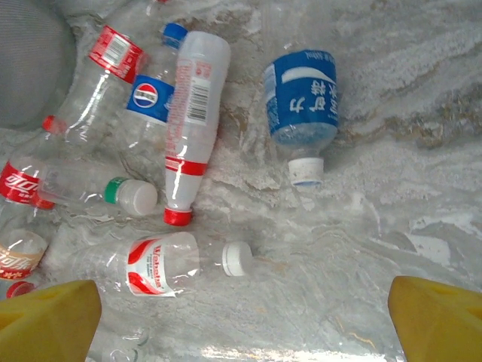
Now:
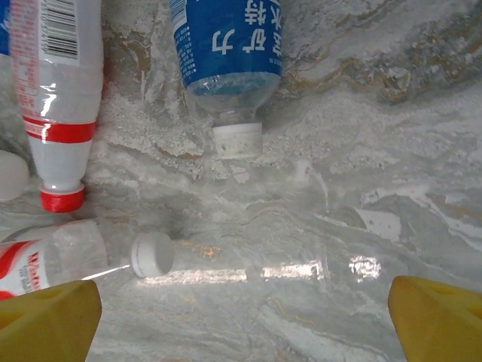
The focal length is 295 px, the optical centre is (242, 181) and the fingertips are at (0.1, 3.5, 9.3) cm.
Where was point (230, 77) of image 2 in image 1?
[301, 126]
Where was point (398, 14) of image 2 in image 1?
[428, 86]
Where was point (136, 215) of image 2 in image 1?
[226, 234]
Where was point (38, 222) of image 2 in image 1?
[157, 234]
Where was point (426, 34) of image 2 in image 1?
[452, 98]
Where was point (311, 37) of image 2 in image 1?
[361, 104]
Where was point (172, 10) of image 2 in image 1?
[265, 91]
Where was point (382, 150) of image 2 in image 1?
[425, 184]
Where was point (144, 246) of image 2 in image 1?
[232, 248]
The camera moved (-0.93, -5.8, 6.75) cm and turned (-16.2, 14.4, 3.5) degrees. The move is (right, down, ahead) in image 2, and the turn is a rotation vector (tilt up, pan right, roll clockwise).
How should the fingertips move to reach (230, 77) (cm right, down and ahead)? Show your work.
Match in image 1: (301, 126)
Lens distortion: small
With the camera's turn undone = (301, 126) rotated by (16.2, -14.4, -3.5) degrees = (221, 32)
Disparity in y = 32 - 77 = -45 px
Pixels from centre = 32 - 181 = -149 px
Depth = (focal length * move down - pixels from centre * move ahead) / disparity = (295 * (-5.8) - (-149) * 6.75) / (-45) = (-1711 - (-1005.75)) / (-45) = -705.25 / (-45) = 15.7 cm
Right of the camera = (x - centre x) * depth / focal length = (230 - 242) * 15.7 / 295 = -0.6 cm
Down from the camera = (y - centre y) * depth / focal length = (77 - 181) * 15.7 / 295 = -5.5 cm
From the fingertips = (right, down, depth) - fingertips = (-0.6, -5.5, 15.7) - (0.1, 3.5, 9.3) = (-0.7, -9.0, 6.4) cm
If I closed now, would that point be between the fingertips? no
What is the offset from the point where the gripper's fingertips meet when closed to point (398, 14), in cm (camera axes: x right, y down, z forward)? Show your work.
Match in image 1: (428, 86)
Lens distortion: small
With the camera's turn undone = (428, 86) rotated by (16.2, -14.4, -3.5) degrees = (346, -9)
Disparity in x = 346 - 398 = -52 px
Pixels from centre = 346 - 242 = 104 px
Depth = (focal length * move right - pixels from centre * move ahead) / disparity = (295 * (-0.93) - 104 * 6.75) / (-52) = (-274.35 - 702) / (-52) = -976.35 / (-52) = 18.8 cm
Right of the camera ≈ 10.1 cm
Down from the camera ≈ -10.8 cm
From the fingertips = (right, down, depth) - fingertips = (10.1, -10.8, 18.8) - (0.1, 3.5, 9.3) = (10.0, -14.3, 9.5) cm
If I closed now, would that point be between the fingertips? no
